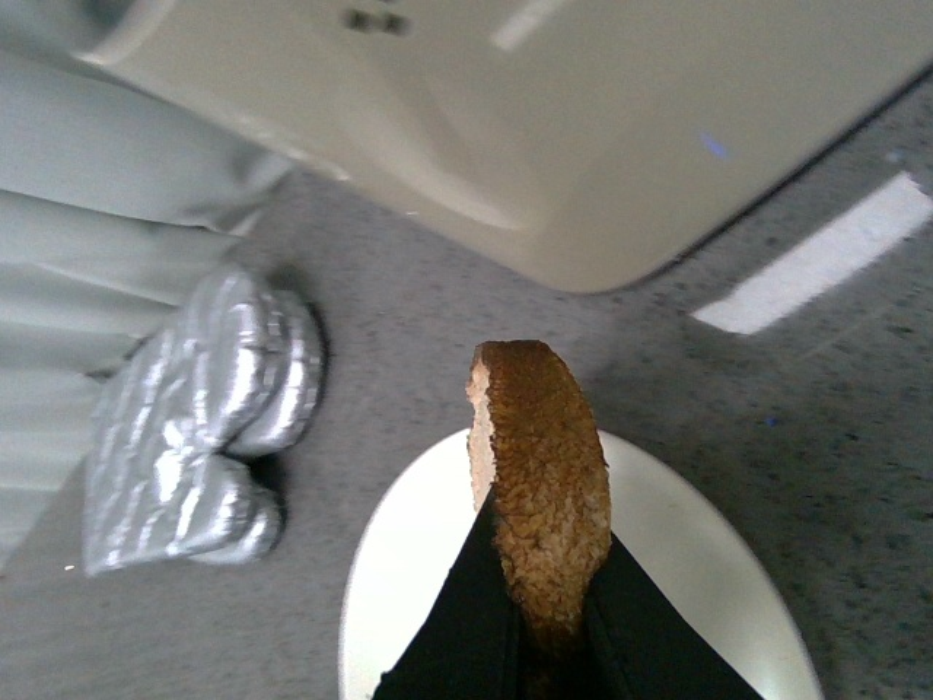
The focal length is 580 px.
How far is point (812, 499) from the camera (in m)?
0.165
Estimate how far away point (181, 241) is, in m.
0.393
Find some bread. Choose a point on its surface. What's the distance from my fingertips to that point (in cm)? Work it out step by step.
Where the fingertips would meet: at (512, 487), depth ≈ 10.0 cm
Bread: at (535, 451), depth ≈ 7.9 cm
Forward = object depth - fingertip depth = 7.9 - 10.0 = -2.1 cm
Right of the fingertips ≈ 0.1 cm
Down from the fingertips ≈ -1.0 cm
Straight-line distance = √(forward² + right² + down²) = √((-2.1)² + 0.1² + (-1.0)²) = 2.3 cm
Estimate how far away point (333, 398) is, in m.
0.317
